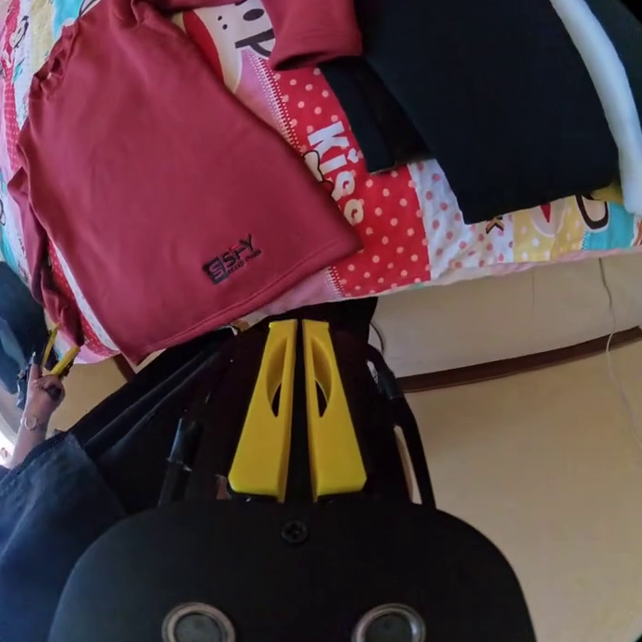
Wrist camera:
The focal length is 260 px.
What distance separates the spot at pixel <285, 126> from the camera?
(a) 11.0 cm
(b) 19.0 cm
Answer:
(b) 19.0 cm
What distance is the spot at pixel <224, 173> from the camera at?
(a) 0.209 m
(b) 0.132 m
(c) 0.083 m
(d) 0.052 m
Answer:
(a) 0.209 m
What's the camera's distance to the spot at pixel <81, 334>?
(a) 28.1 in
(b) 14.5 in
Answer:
(b) 14.5 in
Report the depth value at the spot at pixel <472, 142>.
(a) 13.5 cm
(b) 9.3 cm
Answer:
(a) 13.5 cm
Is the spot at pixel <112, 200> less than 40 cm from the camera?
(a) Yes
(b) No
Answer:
(a) Yes
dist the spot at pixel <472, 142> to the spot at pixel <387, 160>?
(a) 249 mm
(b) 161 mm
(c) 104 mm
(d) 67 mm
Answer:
(d) 67 mm
